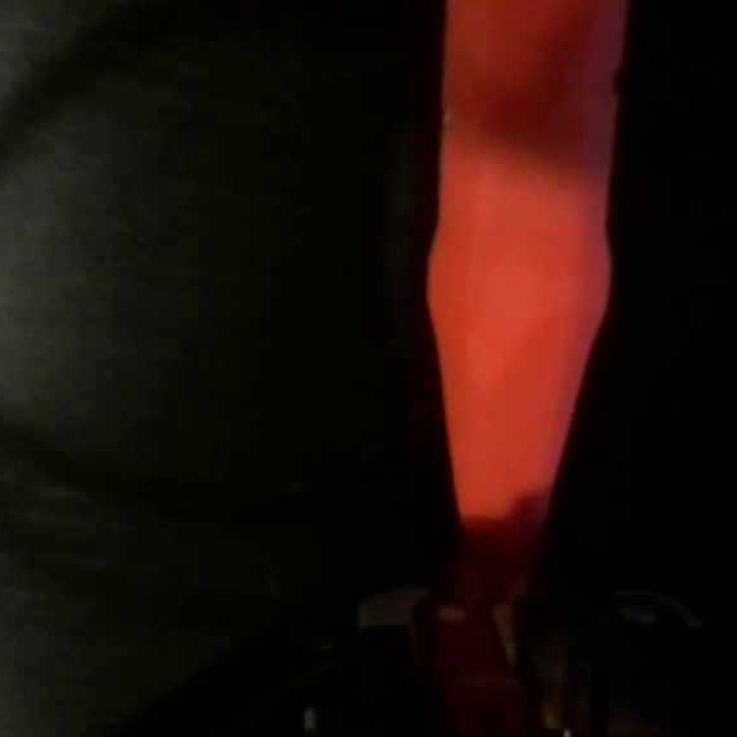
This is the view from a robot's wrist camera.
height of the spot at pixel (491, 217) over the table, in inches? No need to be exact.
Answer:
1 inch
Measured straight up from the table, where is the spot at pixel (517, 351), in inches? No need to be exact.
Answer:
1 inch
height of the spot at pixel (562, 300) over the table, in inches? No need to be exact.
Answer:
1 inch
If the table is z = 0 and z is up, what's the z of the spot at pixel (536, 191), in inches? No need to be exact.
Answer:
1 inch
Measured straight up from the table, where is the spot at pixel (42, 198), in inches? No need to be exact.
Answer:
0 inches
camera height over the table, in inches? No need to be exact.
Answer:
6 inches
